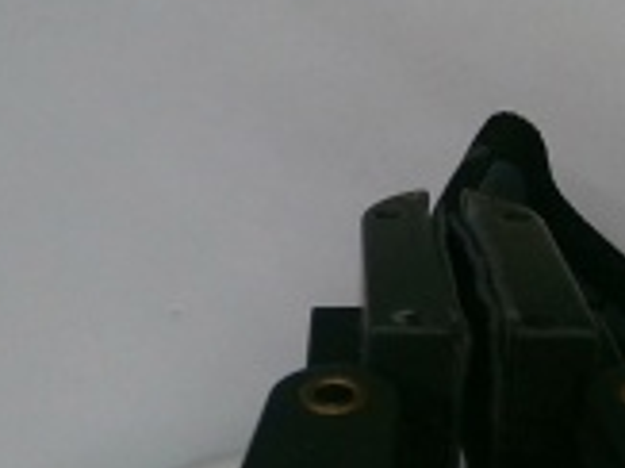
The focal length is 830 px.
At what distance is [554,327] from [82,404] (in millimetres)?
100

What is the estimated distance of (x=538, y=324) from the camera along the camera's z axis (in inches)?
3.00

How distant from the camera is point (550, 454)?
0.077 metres

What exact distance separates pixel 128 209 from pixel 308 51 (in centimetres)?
5.3

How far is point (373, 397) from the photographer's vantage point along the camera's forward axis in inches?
2.86

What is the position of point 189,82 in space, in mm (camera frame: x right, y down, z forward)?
(-27, -34, 189)

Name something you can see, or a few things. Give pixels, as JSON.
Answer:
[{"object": "waistband", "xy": [508, 151]}]

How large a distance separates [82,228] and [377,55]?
0.238 feet

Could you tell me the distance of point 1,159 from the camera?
0.187 meters

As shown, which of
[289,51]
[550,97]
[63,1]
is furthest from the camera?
[63,1]

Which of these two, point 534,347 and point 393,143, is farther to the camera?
point 393,143

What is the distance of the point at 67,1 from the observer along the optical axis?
0.212 meters

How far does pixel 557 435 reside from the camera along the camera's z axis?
0.077 m

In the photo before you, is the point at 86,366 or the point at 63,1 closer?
the point at 86,366

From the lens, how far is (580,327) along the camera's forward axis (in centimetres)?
7.6

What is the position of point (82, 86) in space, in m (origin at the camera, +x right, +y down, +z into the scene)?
(-0.053, -0.034, 0.194)

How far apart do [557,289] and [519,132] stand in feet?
0.249

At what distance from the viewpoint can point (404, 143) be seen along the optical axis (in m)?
0.168
